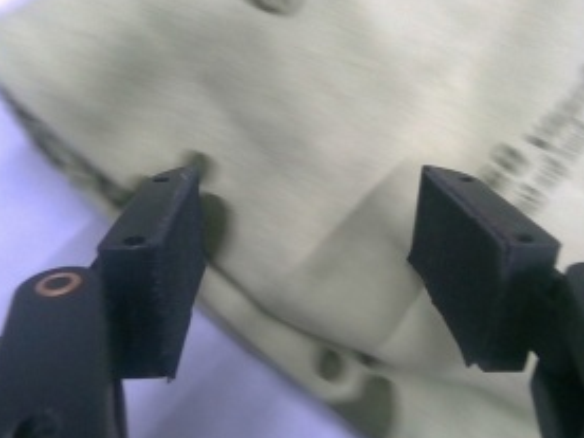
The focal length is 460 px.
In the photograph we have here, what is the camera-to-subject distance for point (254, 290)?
0.099 meters

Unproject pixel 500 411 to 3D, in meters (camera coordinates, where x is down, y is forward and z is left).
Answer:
(0.045, 0.105, -0.048)

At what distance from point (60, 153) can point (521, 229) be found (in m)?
0.098

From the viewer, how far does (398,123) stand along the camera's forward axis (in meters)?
0.112

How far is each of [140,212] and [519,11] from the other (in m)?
0.113

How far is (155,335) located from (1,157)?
6.9cm

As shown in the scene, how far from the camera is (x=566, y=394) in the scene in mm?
69

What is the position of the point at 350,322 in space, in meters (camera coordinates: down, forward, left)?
(0.023, 0.100, -0.013)

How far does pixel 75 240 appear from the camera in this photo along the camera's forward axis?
0.108 meters

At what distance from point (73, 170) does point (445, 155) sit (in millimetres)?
89

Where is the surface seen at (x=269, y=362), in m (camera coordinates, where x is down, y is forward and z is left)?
(0.035, 0.110, 0.005)

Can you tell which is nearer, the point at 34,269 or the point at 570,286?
the point at 570,286

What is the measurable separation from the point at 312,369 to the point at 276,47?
7.6 centimetres

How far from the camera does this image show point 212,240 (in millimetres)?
99

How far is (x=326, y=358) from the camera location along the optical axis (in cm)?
10.4

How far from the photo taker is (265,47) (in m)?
0.108

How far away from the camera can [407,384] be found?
0.103 metres

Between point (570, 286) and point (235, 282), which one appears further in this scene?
point (235, 282)

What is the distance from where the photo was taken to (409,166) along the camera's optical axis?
11.1 centimetres
